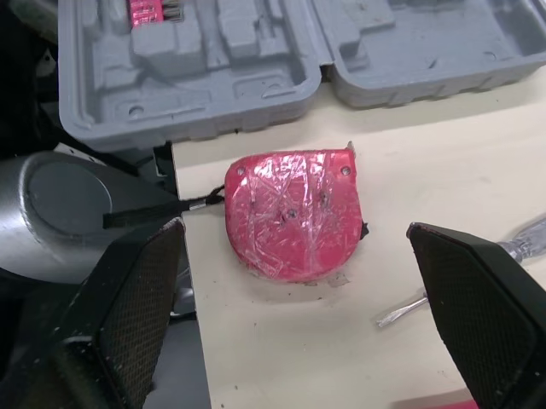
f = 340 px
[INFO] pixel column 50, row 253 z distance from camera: 20 cm
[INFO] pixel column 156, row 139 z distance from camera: 16 cm
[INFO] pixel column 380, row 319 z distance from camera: 14 cm
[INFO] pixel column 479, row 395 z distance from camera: 7 cm
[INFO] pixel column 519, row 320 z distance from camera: 6 cm
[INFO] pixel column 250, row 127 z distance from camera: 16 cm
